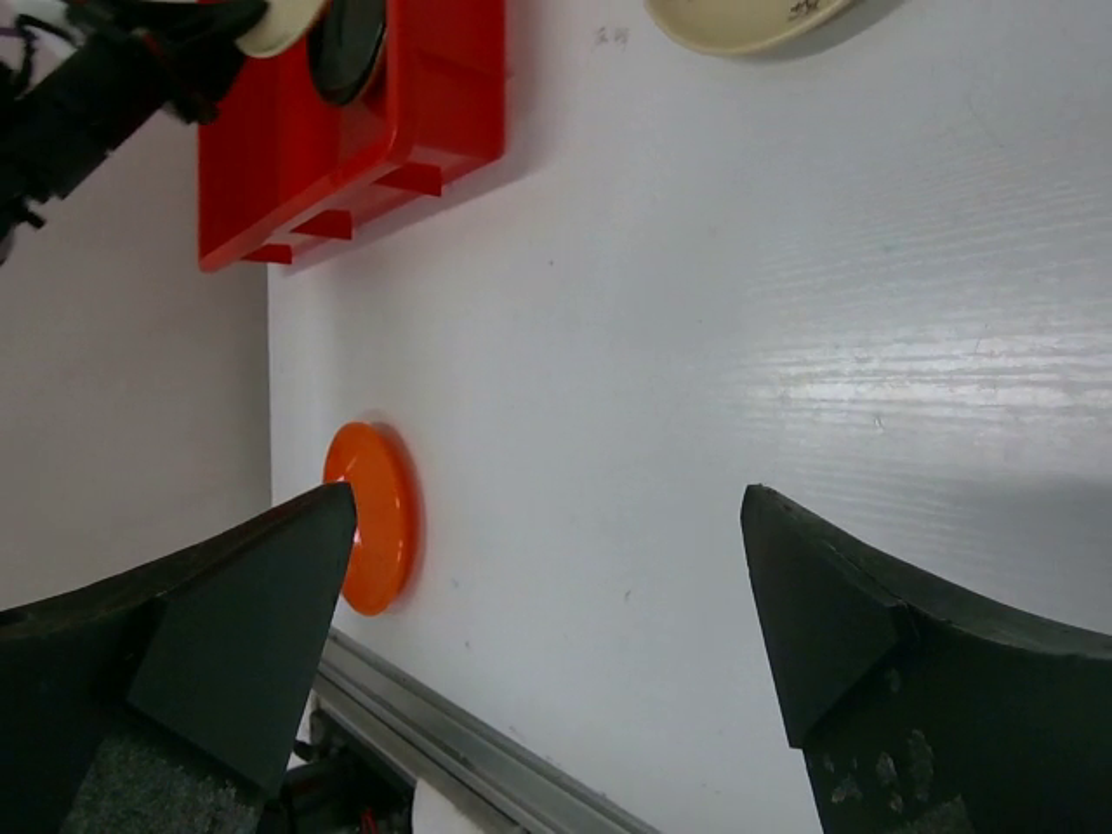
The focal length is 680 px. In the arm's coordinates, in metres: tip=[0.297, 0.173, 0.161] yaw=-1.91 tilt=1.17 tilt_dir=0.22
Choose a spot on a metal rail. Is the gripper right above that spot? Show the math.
Metal rail: pixel (461, 747)
Going straight down, the gripper lands at: (874, 473)
Error right in the image ≈ -0.283 m
Error up in the image ≈ -0.198 m
Image right, in the arm's axes = (cos(yaw), sin(yaw)) = (cos(-1.91), sin(-1.91)) = (-0.333, -0.943)
Image up, in the arm's axes = (-sin(yaw), cos(yaw)) = (0.943, -0.333)
Move = error right × image right + error up × image up = -0.283 × (-0.333, -0.943) + (-0.198) × (0.943, -0.333) = (-0.092, 0.333) m
New position = tip + move = (0.297, 0.173) + (-0.092, 0.333) = (0.205, 0.506) m
Length of the move = √((-0.092)² + 0.333²) = 0.345 m
Lined up (within 0.02 m)? 0.345 ≥ 0.02, so no
